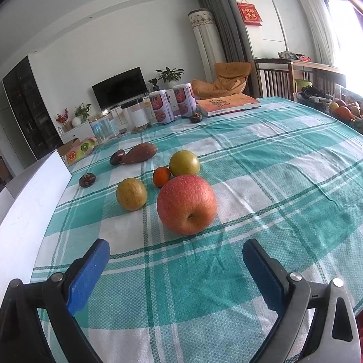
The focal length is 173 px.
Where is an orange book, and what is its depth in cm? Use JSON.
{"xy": [229, 104], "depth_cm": 51.2}
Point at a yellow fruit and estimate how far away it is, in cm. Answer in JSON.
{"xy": [131, 194], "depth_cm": 24.3}
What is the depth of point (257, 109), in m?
0.489
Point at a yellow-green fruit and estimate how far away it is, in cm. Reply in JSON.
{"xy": [184, 163], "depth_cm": 26.6}
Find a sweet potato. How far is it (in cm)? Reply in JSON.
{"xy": [140, 152], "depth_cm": 36.9}
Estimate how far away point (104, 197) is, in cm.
31.9
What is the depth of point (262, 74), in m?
1.695
